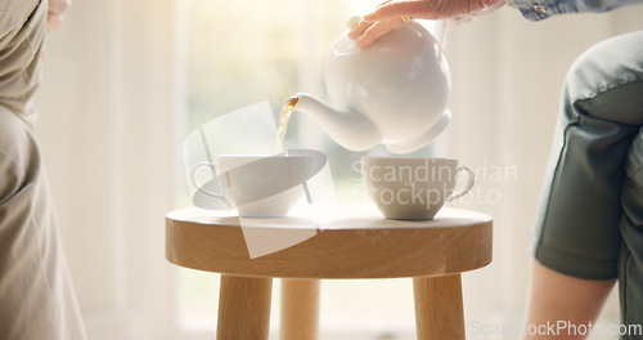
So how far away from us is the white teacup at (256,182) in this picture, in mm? Depth: 948 mm.
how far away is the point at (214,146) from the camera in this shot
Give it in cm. That's 104.2 cm.
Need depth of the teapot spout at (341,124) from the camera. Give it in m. 0.994 m.
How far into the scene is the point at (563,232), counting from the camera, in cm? It's roughly 110.8 cm from the lens.
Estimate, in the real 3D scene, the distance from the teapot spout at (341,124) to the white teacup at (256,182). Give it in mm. I get 114 mm.
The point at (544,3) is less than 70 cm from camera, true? No.
